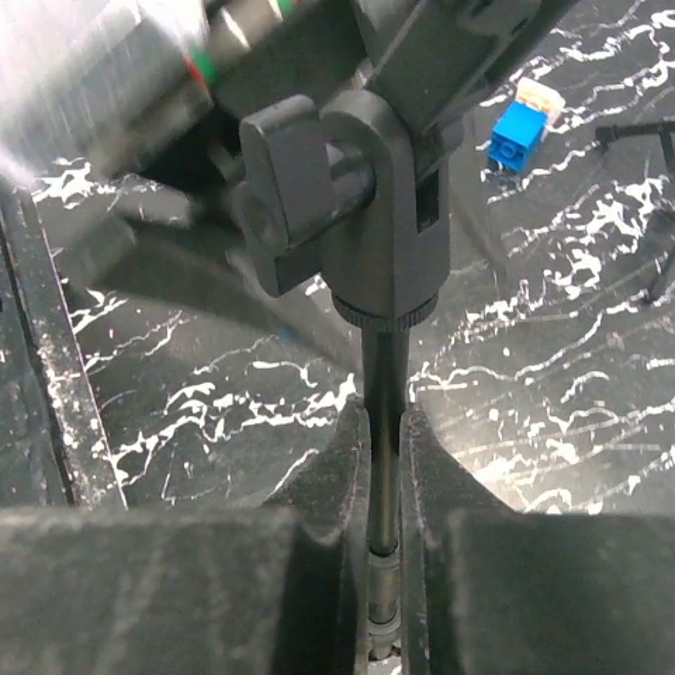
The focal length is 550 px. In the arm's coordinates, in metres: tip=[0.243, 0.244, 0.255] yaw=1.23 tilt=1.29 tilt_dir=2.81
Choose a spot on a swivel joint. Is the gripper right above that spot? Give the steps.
Swivel joint: pixel (366, 211)
Going straight down, the gripper lands at: (389, 416)
Offset right in the image ≈ -0.003 m
Offset up in the image ≈ 0.020 m
Image right, in the arm's axes = (cos(yaw), sin(yaw)) = (cos(1.23), sin(1.23)) = (0.334, 0.942)
Image up, in the arm's axes = (-sin(yaw), cos(yaw)) = (-0.942, 0.334)
Move = offset right · image right + offset up · image up = -0.003 · (0.334, 0.942) + 0.020 · (-0.942, 0.334) = (-0.020, 0.004) m
Target = tip + move = (0.243, 0.244) + (-0.020, 0.004) = (0.223, 0.248) m
Length of the move = √((-0.020)² + 0.004²) = 0.02040 m
Lined up (within 0.02 m)? 0.02040 ≥ 0.02, so no
